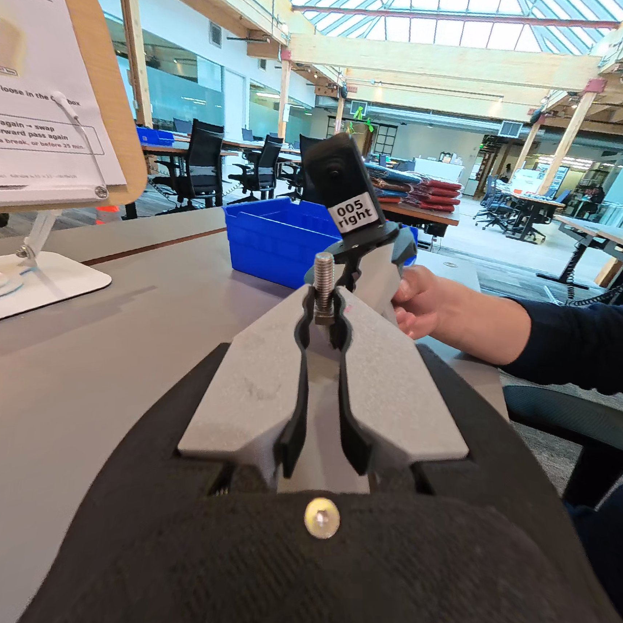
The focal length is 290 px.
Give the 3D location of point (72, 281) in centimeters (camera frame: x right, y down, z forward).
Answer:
(-31.2, -4.0, 39.9)

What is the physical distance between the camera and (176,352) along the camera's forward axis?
1.007 feet

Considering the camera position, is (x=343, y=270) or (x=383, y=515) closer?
(x=383, y=515)

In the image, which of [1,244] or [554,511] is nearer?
[554,511]

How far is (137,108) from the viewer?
16.959 ft

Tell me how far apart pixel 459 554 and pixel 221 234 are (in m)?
0.701

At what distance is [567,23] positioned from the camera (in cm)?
476.7

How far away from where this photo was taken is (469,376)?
33.7 cm

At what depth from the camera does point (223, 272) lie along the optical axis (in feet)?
1.620

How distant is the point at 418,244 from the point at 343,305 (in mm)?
3764

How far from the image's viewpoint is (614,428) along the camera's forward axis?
380 millimetres

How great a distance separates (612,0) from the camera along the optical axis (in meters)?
4.431

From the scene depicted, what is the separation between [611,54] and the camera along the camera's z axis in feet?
15.224

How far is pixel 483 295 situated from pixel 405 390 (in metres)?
0.331

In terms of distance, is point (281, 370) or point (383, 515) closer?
point (383, 515)

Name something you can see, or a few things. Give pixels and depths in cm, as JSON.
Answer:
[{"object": "steel bolt", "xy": [324, 280], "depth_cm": 14.2}, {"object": "blue bin", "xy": [274, 242], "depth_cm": 44.4}, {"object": "grey table", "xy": [127, 343], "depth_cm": 30.9}, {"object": "paper stand", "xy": [34, 117], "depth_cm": 29.2}]

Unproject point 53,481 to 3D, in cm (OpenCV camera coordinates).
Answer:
(-16.0, 10.6, 18.9)

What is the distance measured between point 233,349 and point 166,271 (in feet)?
1.433
